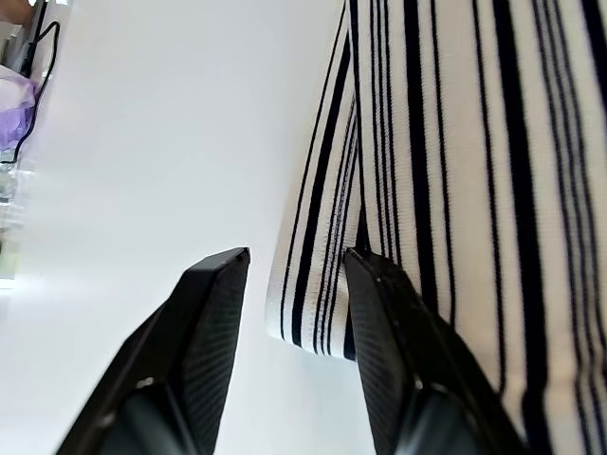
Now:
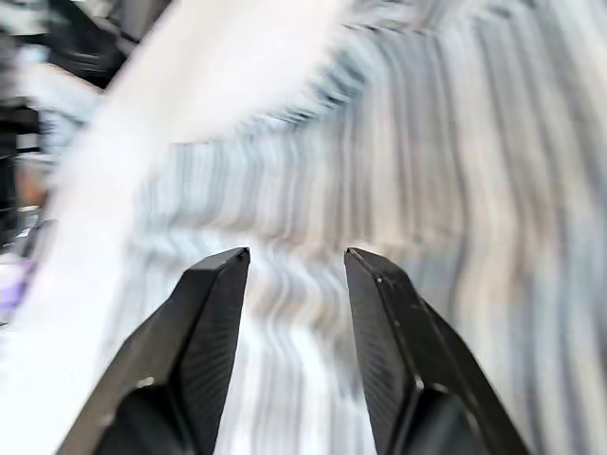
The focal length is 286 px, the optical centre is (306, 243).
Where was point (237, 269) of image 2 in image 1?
on the gripper
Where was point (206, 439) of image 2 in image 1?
on the gripper
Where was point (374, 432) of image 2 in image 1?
on the gripper
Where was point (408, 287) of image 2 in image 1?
on the gripper
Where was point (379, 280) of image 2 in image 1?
on the gripper
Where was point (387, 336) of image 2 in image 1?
on the gripper
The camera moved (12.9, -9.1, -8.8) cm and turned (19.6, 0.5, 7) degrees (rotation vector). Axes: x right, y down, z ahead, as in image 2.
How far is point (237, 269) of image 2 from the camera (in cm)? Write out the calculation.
Match in image 1: it moves with the camera, so can't triangulate
Depth ~ 8.7 cm
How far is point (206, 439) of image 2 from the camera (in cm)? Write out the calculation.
Match in image 1: it moves with the camera, so can't triangulate
Depth ~ 6.5 cm
